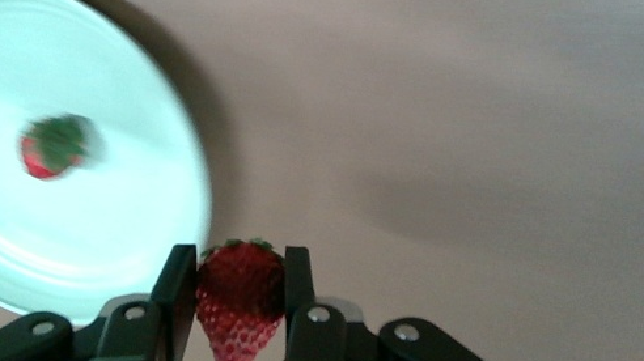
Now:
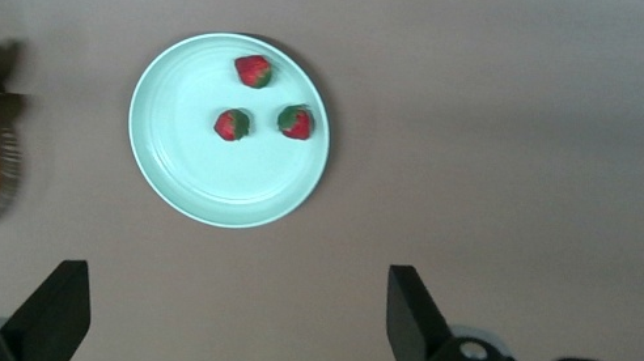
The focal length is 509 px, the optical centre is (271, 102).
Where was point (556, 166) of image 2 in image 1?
out of view
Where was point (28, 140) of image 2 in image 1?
out of view
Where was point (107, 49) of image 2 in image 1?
out of view
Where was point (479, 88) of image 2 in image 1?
[510, 202]
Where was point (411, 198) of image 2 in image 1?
hidden
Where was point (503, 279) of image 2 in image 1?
out of view
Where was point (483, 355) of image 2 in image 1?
on the gripper
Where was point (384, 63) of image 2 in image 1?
[344, 110]
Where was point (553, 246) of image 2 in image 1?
out of view
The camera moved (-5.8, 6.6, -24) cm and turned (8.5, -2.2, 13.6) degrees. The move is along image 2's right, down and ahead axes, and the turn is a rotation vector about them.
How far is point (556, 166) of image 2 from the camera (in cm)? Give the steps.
Same point in image 1: out of view, so can't triangulate
Depth by eye ≈ 47.5 cm
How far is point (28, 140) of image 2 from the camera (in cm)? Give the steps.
Same point in image 1: out of view, so can't triangulate
Depth by eye ≈ 55.7 cm
